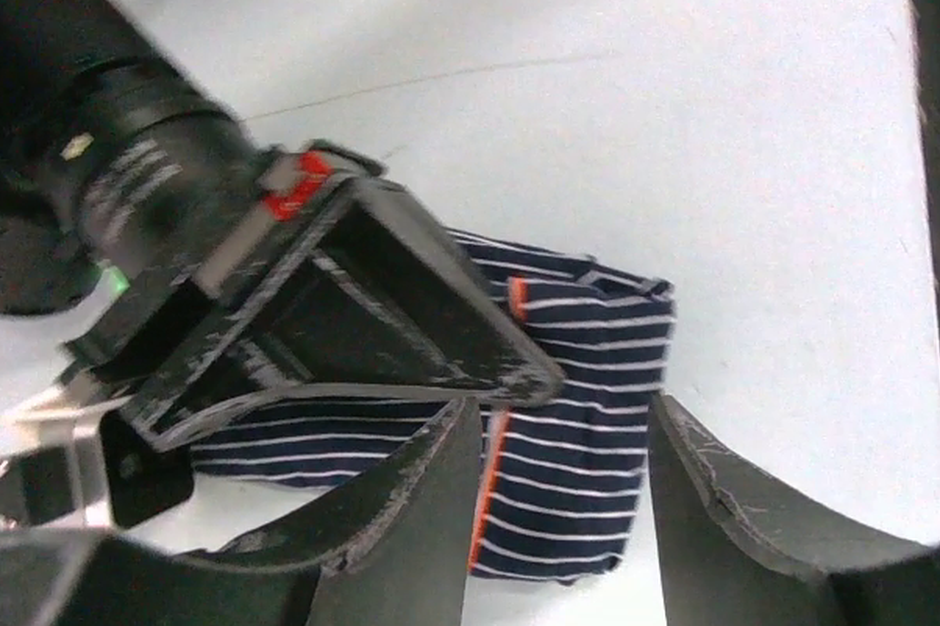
distance, fingertips to the striped brief at (592, 359) (centimetres)	5.6
